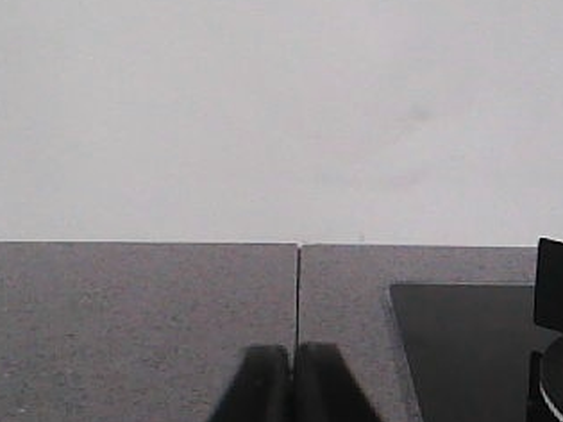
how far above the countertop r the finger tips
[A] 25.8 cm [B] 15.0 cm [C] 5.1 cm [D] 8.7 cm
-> [B] 15.0 cm
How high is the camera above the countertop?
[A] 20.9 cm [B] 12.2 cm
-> [A] 20.9 cm
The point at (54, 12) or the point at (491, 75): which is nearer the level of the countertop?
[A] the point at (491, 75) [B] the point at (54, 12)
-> [A] the point at (491, 75)
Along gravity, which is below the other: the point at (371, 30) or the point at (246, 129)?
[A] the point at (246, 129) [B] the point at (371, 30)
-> [A] the point at (246, 129)
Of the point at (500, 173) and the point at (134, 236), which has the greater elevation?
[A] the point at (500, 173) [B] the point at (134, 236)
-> [A] the point at (500, 173)
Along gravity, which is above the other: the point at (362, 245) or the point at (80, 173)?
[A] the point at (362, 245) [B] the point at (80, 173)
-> [B] the point at (80, 173)
